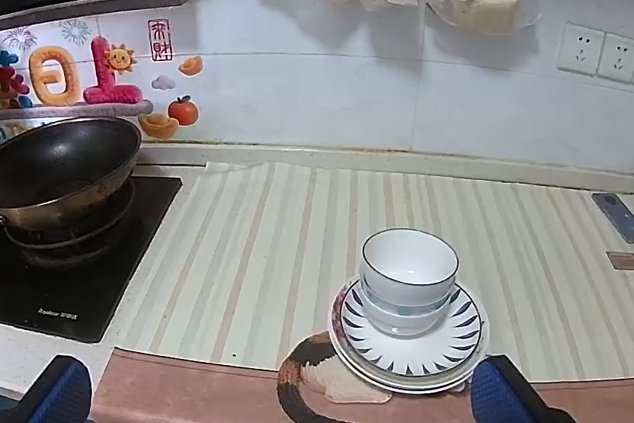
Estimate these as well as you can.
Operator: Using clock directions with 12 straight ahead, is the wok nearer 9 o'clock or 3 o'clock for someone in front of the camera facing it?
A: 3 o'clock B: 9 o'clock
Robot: A
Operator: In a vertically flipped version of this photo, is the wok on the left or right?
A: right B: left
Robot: B
